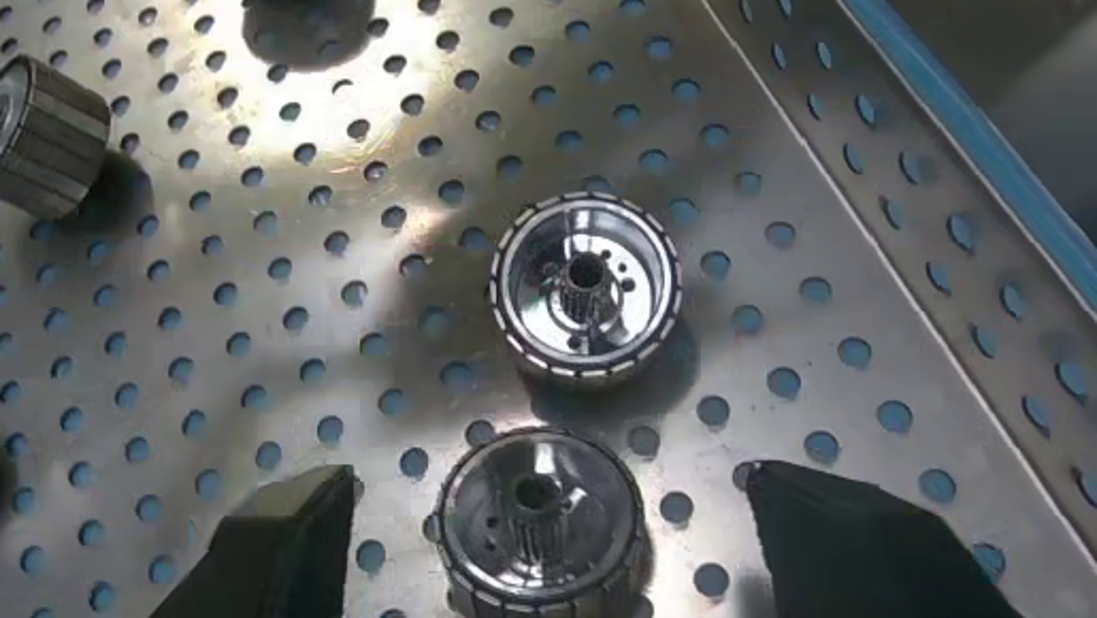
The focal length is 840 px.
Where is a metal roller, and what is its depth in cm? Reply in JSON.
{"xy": [542, 544], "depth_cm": 14.9}
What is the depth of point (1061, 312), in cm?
13.3
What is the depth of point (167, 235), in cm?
20.9
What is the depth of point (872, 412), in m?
0.153
